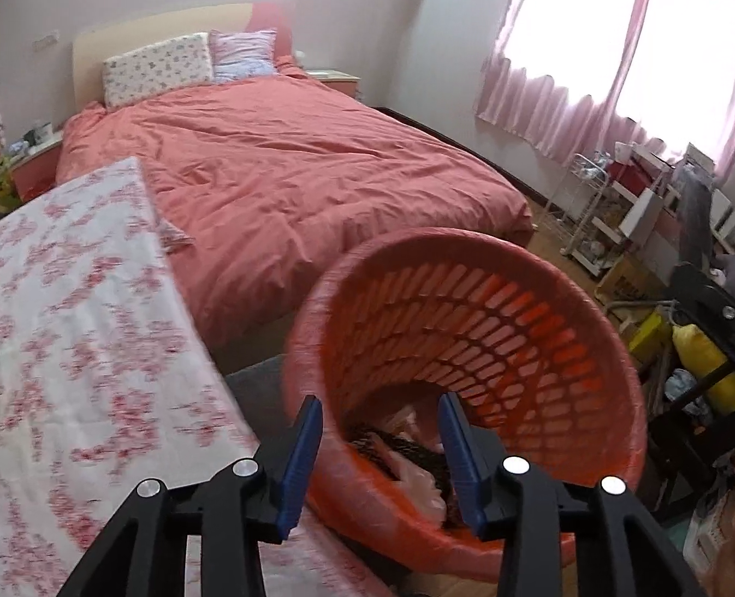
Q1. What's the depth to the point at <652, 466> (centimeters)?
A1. That's 73.1 centimeters.

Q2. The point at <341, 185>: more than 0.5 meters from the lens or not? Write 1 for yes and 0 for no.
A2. 1

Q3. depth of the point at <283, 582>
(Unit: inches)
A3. The depth is 3.9 inches.

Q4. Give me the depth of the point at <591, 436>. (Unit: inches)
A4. It's 9.1 inches away.

